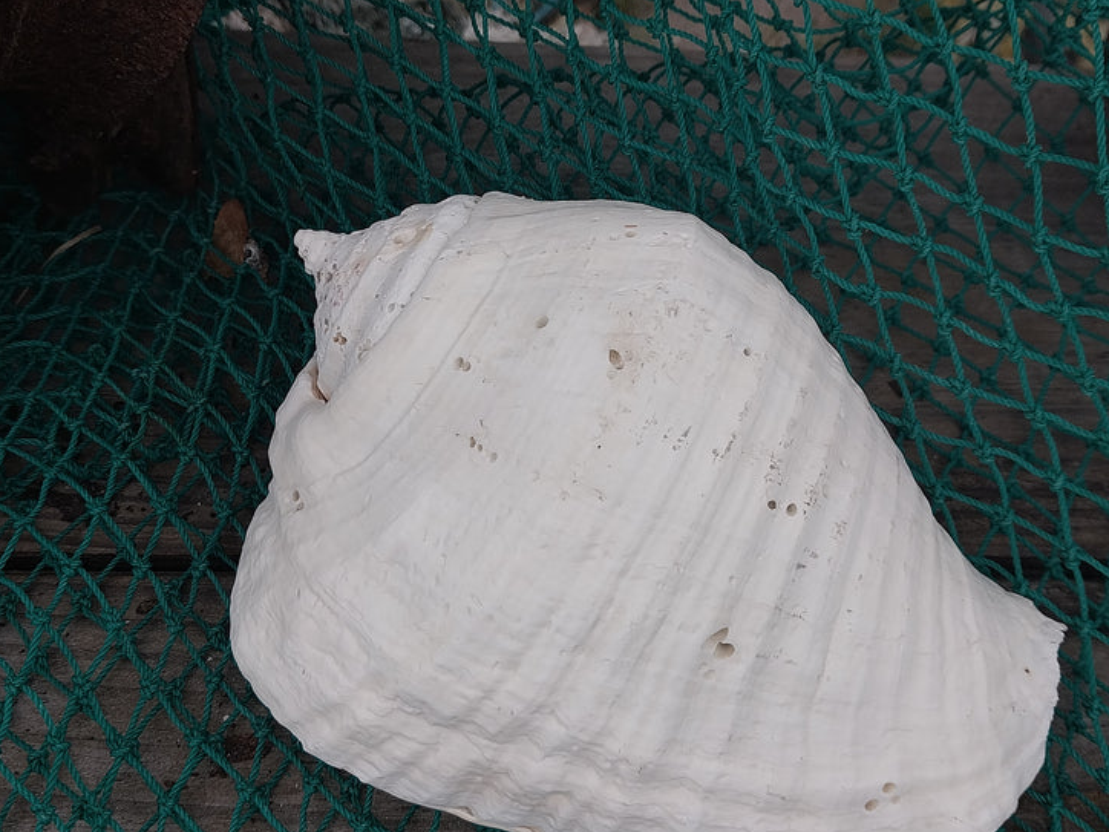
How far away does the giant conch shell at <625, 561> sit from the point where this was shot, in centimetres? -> 35.1
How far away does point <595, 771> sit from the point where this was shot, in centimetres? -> 36.3
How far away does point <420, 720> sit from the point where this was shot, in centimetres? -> 36.9
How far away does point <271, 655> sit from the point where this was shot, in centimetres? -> 38.3
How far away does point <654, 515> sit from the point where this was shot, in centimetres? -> 35.2
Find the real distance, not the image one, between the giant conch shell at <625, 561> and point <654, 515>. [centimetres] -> 1.2
